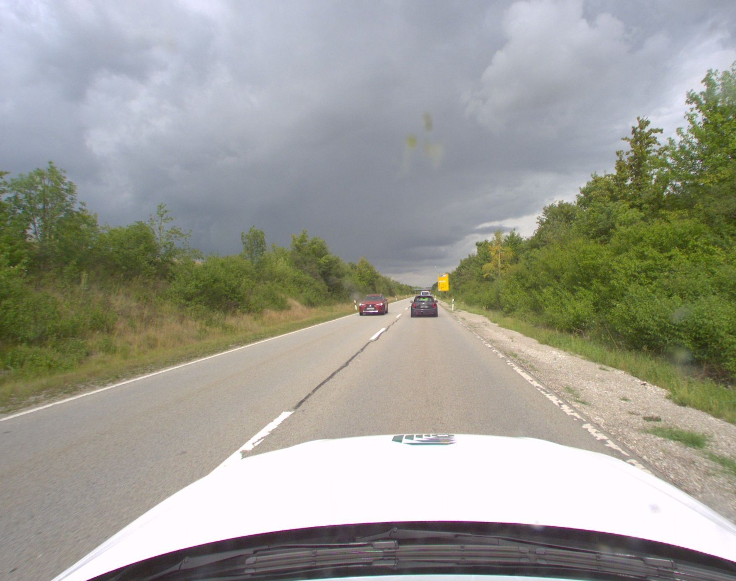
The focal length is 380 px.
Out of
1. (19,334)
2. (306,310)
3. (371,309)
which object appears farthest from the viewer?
(306,310)

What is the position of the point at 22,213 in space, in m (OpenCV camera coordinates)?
(-11.77, -2.62, 14.95)

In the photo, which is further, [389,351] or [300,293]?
[300,293]

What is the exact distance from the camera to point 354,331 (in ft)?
51.7

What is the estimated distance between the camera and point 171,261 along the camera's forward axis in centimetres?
2015

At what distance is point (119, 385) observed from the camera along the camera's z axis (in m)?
7.35

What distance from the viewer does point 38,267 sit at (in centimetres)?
1421

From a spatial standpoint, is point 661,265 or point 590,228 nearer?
point 661,265

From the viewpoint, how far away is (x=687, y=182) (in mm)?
10723

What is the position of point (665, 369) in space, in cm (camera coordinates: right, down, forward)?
(580, 152, 670)

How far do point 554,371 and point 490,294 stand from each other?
23.9 metres

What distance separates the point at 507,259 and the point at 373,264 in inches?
1443

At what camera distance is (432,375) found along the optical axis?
6798mm

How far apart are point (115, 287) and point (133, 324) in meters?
3.96

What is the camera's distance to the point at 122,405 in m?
5.98

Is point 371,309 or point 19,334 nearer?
point 19,334

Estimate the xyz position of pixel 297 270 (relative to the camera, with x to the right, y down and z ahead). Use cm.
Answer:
(-663, -191, 3849)

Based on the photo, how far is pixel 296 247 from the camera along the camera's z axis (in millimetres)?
40982

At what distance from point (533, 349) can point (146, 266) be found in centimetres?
1663

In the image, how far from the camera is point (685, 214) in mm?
10638

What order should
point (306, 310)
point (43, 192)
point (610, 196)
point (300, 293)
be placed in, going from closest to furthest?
point (43, 192) < point (610, 196) < point (306, 310) < point (300, 293)

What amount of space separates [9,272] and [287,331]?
26.9 feet

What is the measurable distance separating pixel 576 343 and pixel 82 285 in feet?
51.5
